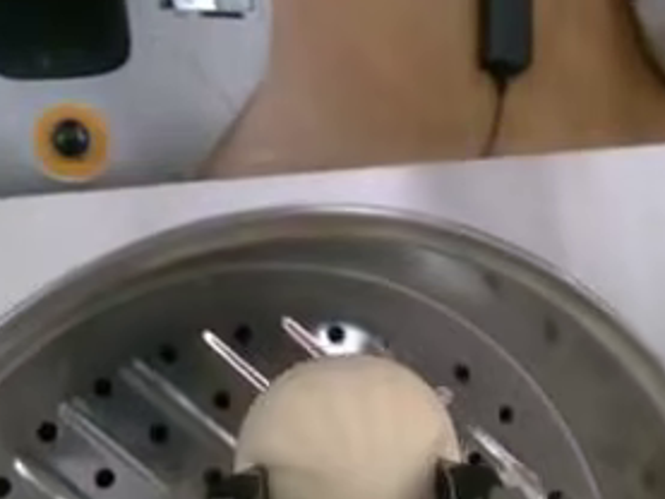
1. Is the point at <620, 92> less than 300 centimeters from the camera? Format: JSON
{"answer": true}
2. So how far away from us is the point at <322, 13> in this picture? In centimetres, please. Format: JSON
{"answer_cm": 133.1}
3. What depth does the camera see the point at <46, 49> at? In centimetres, please. Format: JSON
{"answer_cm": 91.7}
4. Depth comparison between the point at <241, 58> and the point at <433, 317>: which is farther? Format: JSON
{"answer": "point at <241, 58>"}
5. Compared with the point at <243, 365>, is the point at <519, 87> farther from the camera? Format: JSON
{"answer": true}
6. What's the straight distance from the point at <519, 87> over to the point at <243, 365>? In centimetres, please. Format: JSON
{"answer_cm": 125.7}
